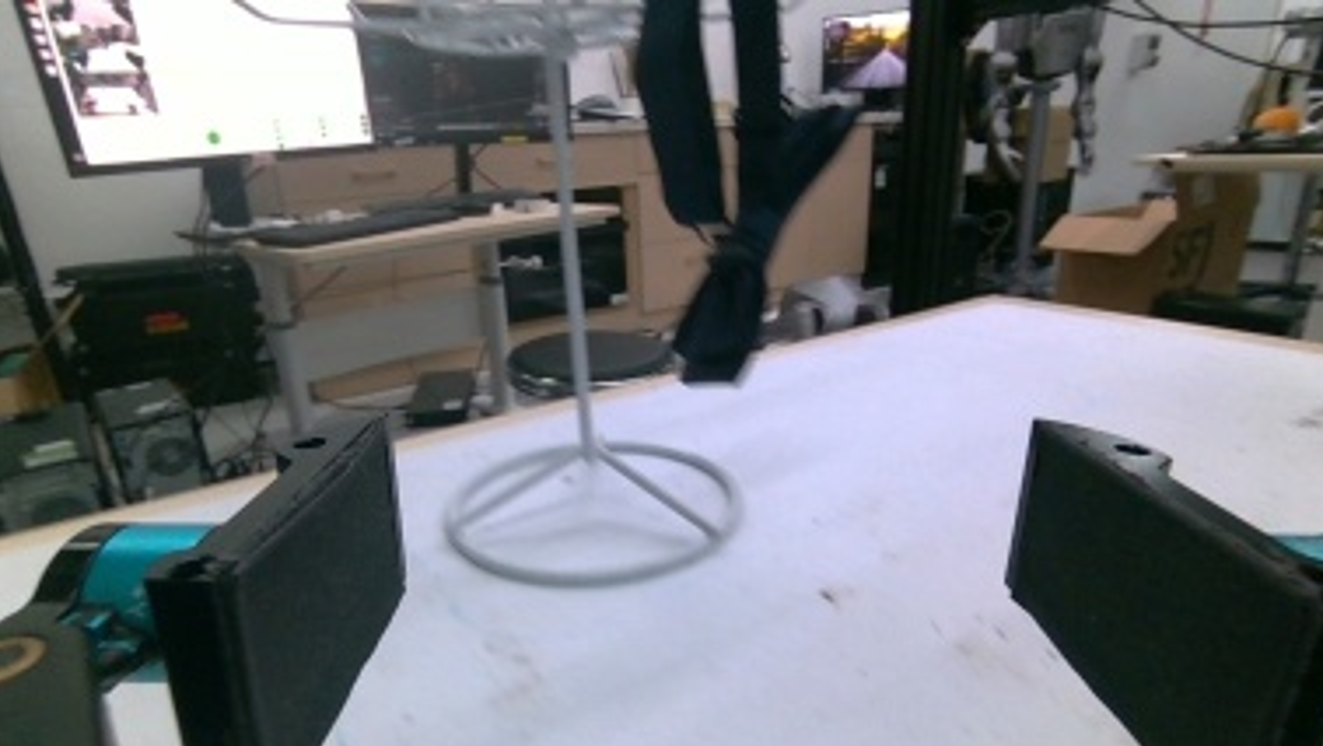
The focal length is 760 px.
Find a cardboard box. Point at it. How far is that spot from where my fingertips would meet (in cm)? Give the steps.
Where the fingertips would meet: pixel (695, 470), depth ~ 11.4 cm
Cardboard box: pixel (1142, 250), depth ~ 194.6 cm
Ahead = object depth - fingertip depth = 194.6 - 11.4 = 183.2 cm
Right of the fingertips ~ 131.2 cm
Down from the fingertips ~ -44.7 cm
Straight-line distance = sqrt(ahead**2 + right**2 + down**2) = sqrt(183.2**2 + 131.2**2 + (-44.7)**2) = 229.7 cm
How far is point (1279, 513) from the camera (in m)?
0.327
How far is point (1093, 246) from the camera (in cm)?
201.3
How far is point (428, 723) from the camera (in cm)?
23.4
